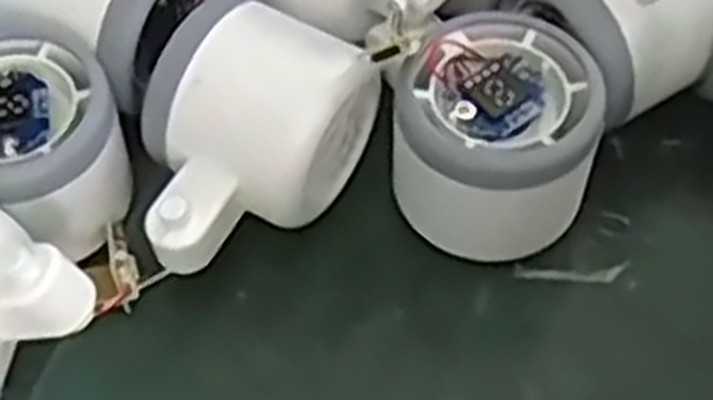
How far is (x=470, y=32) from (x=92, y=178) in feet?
0.396

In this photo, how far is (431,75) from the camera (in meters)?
0.328

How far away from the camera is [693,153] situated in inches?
14.66

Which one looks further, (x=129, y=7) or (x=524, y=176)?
(x=129, y=7)

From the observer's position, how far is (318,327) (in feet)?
1.111

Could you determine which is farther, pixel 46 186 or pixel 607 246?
pixel 607 246

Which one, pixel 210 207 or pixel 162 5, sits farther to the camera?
pixel 162 5

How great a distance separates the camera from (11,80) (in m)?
0.327

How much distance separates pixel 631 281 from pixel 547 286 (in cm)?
2.5

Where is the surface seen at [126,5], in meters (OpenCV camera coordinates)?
(-0.072, -0.061, 0.348)

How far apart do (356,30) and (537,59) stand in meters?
0.067

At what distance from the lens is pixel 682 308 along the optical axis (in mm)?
342

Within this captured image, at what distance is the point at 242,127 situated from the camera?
0.321 m

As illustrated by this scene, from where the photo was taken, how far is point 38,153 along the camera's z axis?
0.312 meters

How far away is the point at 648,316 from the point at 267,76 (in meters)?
0.133

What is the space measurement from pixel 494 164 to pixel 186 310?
0.103 meters

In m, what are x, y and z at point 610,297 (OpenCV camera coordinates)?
(0.076, 0.029, 0.344)

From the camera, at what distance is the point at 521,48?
1.094ft

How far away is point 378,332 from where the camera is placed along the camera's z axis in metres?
0.337

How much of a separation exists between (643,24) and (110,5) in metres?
0.162

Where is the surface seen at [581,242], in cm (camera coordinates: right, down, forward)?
(6.9, 1.3, 35.3)
